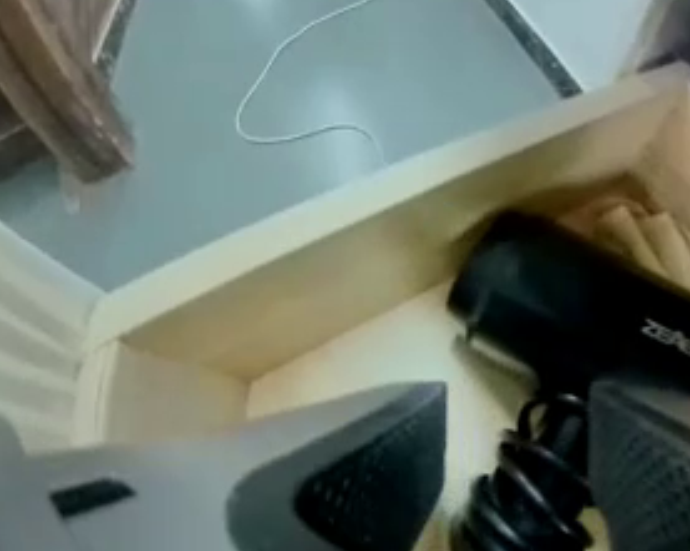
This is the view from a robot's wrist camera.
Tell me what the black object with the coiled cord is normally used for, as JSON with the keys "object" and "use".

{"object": "hair dryer", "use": "drying hair"}

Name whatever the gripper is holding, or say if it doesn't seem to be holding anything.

nothing, as far as can be seen

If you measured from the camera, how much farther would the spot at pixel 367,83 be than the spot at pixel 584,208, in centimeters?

77.0 centimetres

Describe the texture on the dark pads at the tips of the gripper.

small raised dots or bumps

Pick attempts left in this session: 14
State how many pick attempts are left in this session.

There are 14 pick attempts left in this session.

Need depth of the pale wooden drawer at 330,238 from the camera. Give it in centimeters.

13.3 centimetres

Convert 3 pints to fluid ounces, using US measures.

48 fluid ounces

